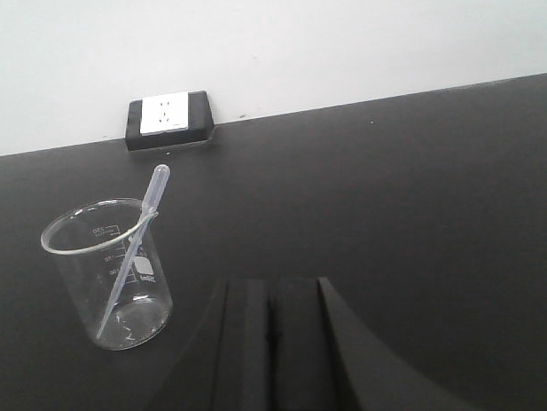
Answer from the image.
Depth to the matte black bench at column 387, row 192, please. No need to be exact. 50 centimetres
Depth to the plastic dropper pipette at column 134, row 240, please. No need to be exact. 32 centimetres
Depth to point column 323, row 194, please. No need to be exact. 52 centimetres
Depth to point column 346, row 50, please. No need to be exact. 78 centimetres
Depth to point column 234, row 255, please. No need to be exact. 43 centimetres
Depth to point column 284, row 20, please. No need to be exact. 76 centimetres
